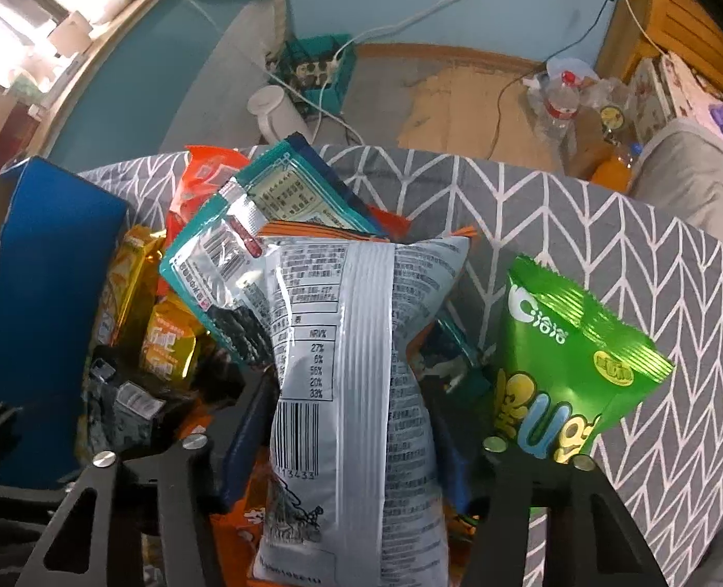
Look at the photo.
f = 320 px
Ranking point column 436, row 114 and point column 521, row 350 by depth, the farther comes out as point column 436, row 114.
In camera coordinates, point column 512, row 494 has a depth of 55 mm.
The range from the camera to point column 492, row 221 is 159 mm.
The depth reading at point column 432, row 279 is 92 mm.
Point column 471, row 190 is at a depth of 164 mm.
